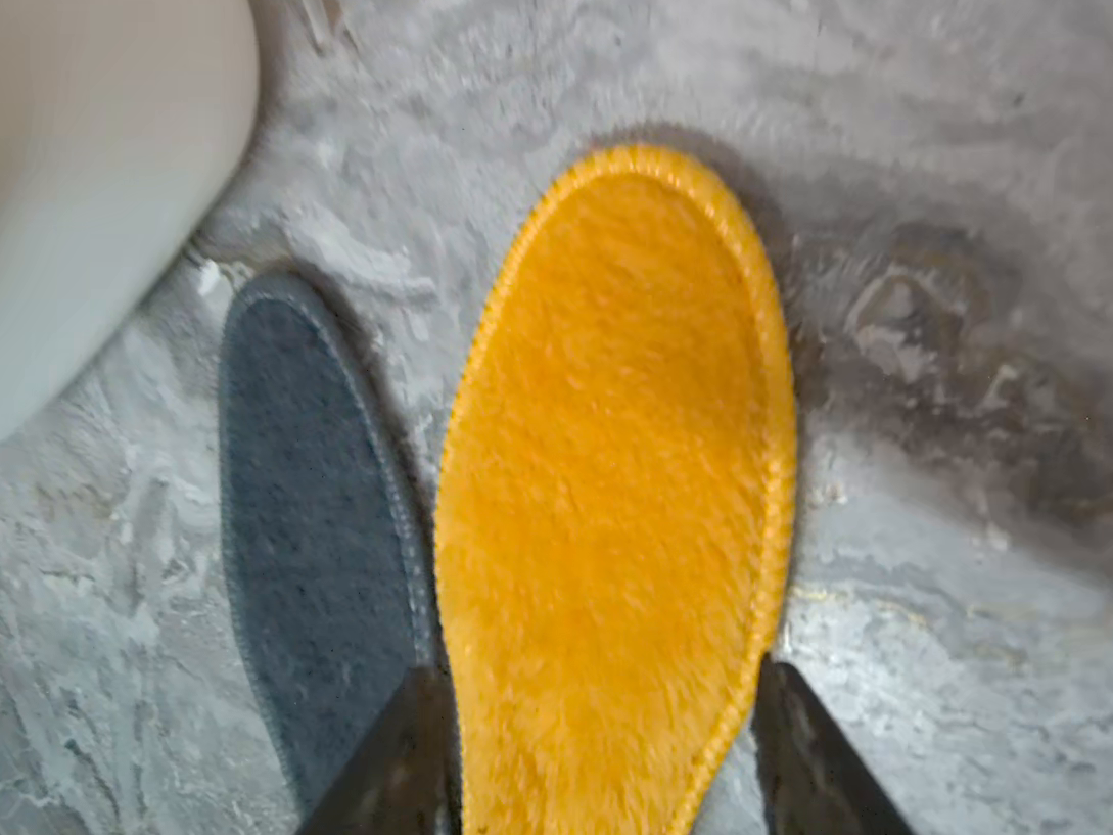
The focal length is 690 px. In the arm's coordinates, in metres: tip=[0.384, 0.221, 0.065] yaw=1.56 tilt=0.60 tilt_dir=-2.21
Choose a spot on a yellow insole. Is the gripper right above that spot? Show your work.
Yellow insole: pixel (615, 509)
Spot straight below the gripper: (711, 581)
Error right in the image: about -0.021 m
Error up in the image: about 0.008 m
Image right, in the arm's axes = (cos(yaw), sin(yaw)) = (cos(1.56), sin(1.56)) = (0.011, 1.000)
Image up, in the arm's axes = (-sin(yaw), cos(yaw)) = (-1.000, 0.011)
Move = error right * image right + error up * image up = -0.021 * (0.011, 1.000) + 0.008 * (-1.000, 0.011) = (-0.008, -0.021) m
New position = tip + move = (0.384, 0.221) + (-0.008, -0.021) = (0.376, 0.200) m
Distance to move = sqrt((-0.008)^2 + (-0.021)^2) = 0.022 m
Lined up (within 0.02 m)? 0.022 >= 0.02, so no
